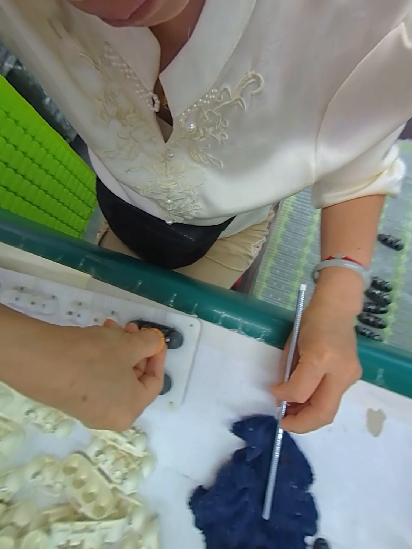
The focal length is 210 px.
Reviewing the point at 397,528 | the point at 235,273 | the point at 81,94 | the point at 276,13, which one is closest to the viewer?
the point at 276,13

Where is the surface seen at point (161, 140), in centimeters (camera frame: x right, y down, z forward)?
(-4.7, -14.2, 22.0)

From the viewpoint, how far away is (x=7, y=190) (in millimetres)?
771

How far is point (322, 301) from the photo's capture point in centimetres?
22.0

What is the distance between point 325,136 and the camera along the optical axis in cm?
21.7

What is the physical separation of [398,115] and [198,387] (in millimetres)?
325

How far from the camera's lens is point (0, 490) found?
0.21m

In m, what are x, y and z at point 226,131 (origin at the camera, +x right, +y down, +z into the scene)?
(0.020, -0.142, 0.206)

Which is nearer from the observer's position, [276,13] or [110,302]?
[276,13]

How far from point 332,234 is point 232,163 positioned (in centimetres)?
15.4

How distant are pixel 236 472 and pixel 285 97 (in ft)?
1.16

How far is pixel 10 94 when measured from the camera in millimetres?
722

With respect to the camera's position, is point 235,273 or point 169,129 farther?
point 235,273

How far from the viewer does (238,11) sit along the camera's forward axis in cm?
12.8

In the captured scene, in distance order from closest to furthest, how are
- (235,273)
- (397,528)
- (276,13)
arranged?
1. (276,13)
2. (397,528)
3. (235,273)

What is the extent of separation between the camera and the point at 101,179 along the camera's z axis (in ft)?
1.00

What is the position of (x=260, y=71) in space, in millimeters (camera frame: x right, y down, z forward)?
(43, -160, 163)

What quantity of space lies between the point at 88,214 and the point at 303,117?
1.24m

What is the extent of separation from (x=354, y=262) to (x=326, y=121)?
5.90 inches

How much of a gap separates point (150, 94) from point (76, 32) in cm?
6.0

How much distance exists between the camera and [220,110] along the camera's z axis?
18.8 cm

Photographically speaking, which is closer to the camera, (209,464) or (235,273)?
(209,464)

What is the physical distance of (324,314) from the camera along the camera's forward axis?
206mm
